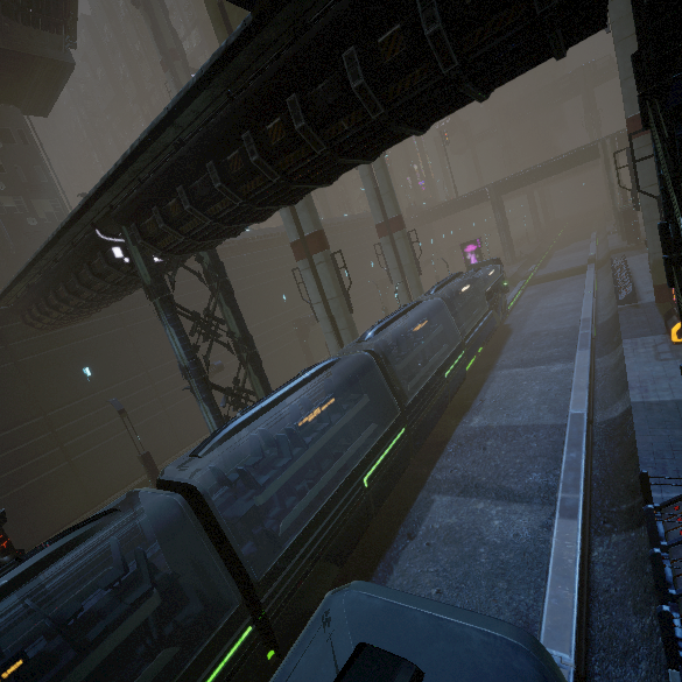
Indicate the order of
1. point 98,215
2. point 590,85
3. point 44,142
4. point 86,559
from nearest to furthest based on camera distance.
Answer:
point 98,215 → point 86,559 → point 44,142 → point 590,85

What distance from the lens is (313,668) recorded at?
906 centimetres

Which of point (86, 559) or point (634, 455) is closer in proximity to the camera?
point (634, 455)

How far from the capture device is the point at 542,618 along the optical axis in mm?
7860

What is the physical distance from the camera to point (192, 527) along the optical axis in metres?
7.51

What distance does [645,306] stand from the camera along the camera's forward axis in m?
22.5

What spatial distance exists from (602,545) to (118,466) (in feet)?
78.6

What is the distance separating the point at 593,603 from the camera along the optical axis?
8.48m

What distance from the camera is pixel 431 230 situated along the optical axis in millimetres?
69151

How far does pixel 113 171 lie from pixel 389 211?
2172 centimetres

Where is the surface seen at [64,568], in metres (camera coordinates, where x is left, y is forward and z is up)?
(11.84, 15.33, -9.75)

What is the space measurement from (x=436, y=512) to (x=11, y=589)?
11518mm

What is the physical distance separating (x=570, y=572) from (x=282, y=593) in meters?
6.73

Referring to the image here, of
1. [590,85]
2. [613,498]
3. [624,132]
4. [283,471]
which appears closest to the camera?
[283,471]

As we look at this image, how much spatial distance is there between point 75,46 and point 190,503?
30803mm

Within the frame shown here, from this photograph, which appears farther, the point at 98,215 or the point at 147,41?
the point at 147,41

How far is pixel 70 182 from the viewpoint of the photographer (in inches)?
2952

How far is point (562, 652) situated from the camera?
7.15 m

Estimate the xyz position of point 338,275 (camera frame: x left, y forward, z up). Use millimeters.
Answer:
(151, 20387, 3508)

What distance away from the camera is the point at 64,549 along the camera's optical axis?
250 inches

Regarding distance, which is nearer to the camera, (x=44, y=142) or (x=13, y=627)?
(x=13, y=627)

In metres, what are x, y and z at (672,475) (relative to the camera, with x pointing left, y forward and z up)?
(-8.74, 9.99, -3.56)

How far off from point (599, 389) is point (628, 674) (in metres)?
12.7
